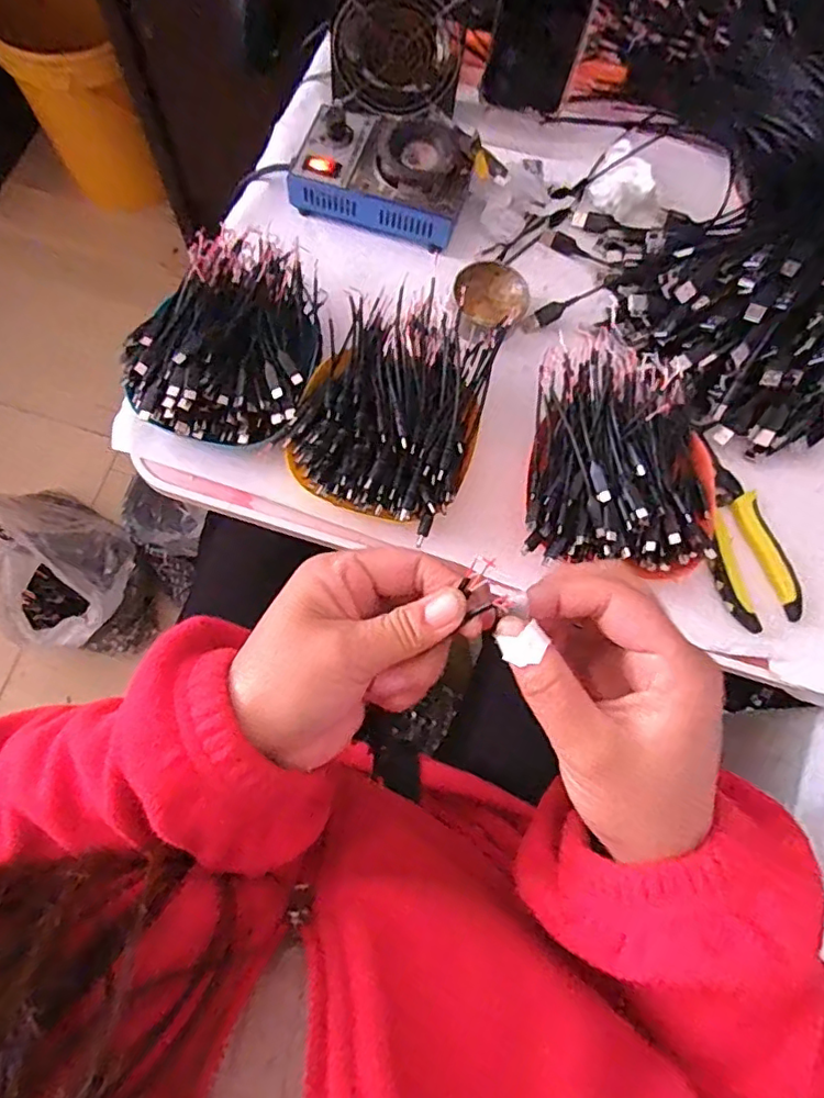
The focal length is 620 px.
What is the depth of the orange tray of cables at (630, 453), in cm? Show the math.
Edges: (606, 333), (606, 561)
Actual size ≈ 17.2 cm
Size in the image = 561 − 333 = 228 px
Distance = focal length × actual size / size in the image = 620 × 17.2 / 228 = 46.8 cm
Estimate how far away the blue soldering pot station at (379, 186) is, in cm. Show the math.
Edges: (302, 144), (469, 192)
Actual size ≈ 15.6 cm
Size in the image = √((469 − 302)² + (192 − 144)²) = 174 px
Distance = focal length × actual size / size in the image = 620 × 15.6 / 174 = 55.6 cm
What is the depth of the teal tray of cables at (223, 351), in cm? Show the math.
Edges: (224, 230), (225, 446)
Actual size ≈ 16.7 cm
Size in the image = √((225 − 224)² + (446 − 230)²) = 216 px
Distance = focal length × actual size / size in the image = 620 × 16.7 / 216 = 47.9 cm
